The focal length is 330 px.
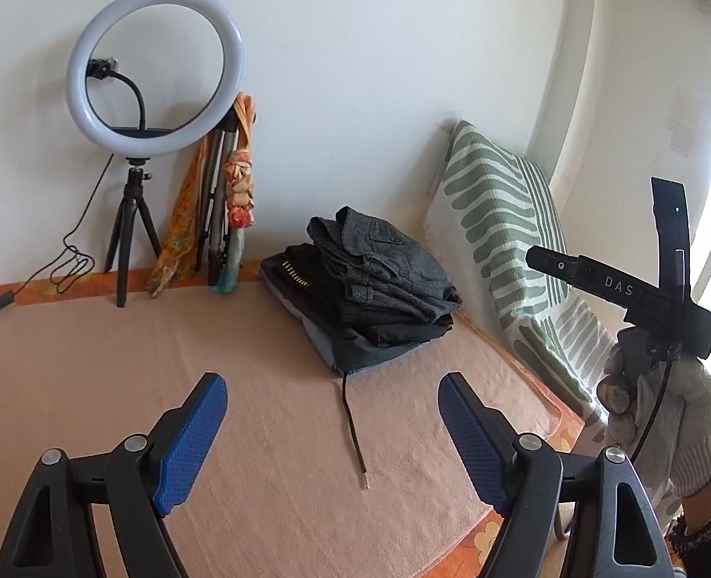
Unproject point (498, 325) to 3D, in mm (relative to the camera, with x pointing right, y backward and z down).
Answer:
(334, -705, 85)

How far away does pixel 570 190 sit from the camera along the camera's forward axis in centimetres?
117.2

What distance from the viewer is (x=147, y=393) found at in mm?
306

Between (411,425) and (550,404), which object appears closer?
(411,425)

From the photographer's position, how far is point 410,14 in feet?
1.63

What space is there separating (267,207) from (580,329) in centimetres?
102.0

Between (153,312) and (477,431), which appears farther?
(153,312)

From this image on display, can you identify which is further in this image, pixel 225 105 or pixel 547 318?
pixel 547 318

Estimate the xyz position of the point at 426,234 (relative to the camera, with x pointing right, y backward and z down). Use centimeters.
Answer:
(18.0, -80.4, -13.8)

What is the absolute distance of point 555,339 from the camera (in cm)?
84.9

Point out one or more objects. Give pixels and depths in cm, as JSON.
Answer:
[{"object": "peach blanket", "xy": [75, 388], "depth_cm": 26.0}]

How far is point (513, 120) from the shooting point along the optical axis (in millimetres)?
880

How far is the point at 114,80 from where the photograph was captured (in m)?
0.30

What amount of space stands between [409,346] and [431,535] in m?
0.27

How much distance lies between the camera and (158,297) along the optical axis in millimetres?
449

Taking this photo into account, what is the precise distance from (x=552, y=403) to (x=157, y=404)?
0.64 meters

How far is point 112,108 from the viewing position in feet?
1.04

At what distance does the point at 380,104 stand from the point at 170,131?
427 millimetres
